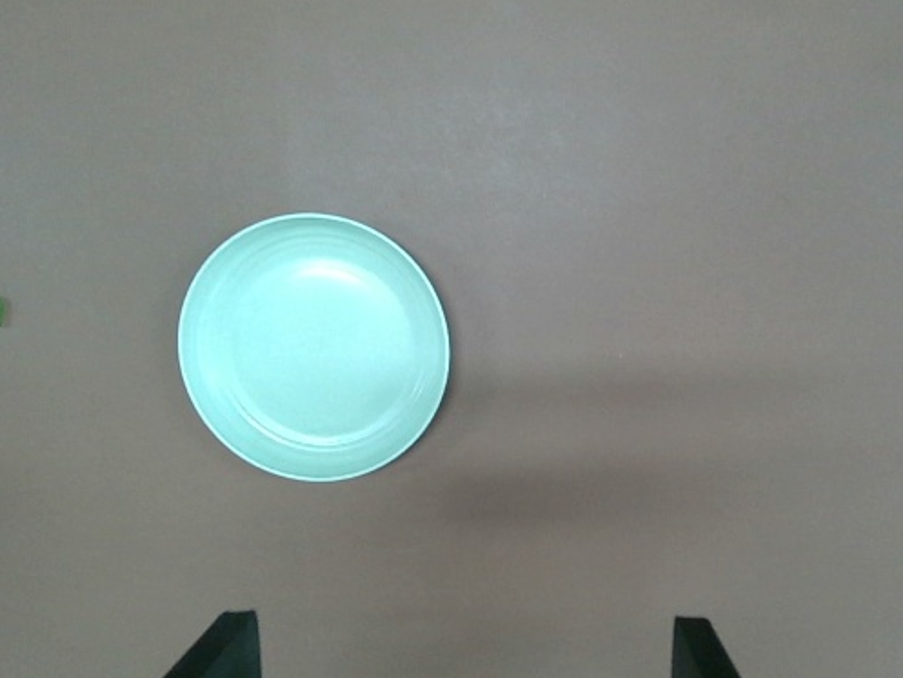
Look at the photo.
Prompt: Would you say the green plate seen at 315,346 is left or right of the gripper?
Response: Left

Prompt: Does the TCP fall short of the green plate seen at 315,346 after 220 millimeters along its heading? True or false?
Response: True

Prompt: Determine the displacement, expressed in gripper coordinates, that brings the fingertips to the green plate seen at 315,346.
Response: 140 millimeters left; 39 millimeters up; 378 millimeters forward

